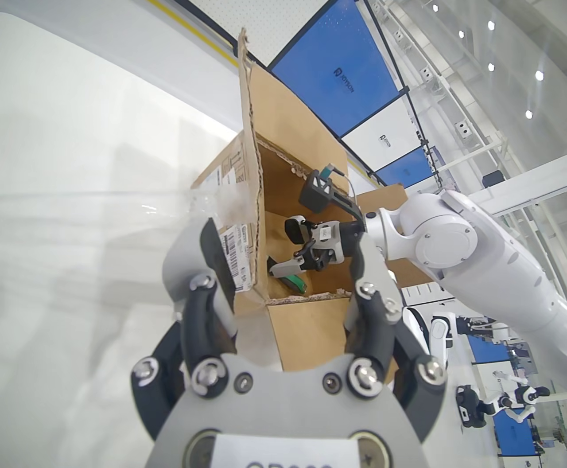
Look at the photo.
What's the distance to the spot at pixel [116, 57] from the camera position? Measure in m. 1.044 m
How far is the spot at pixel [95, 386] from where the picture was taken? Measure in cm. 20.5 cm
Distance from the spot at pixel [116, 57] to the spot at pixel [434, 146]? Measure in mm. 6136 mm
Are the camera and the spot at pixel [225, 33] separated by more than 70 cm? Yep
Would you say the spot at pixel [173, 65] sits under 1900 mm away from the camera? Yep
